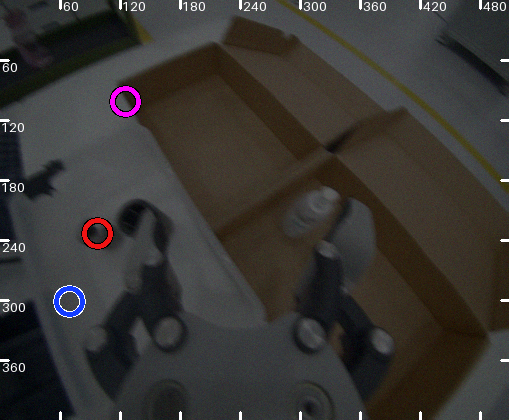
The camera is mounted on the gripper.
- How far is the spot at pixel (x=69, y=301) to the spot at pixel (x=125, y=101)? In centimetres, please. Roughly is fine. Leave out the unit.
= 39
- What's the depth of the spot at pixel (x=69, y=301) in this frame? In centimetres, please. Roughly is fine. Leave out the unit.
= 26
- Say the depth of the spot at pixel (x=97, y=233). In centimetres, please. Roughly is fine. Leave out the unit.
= 25
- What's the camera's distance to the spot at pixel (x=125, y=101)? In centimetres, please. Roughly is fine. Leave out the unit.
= 40
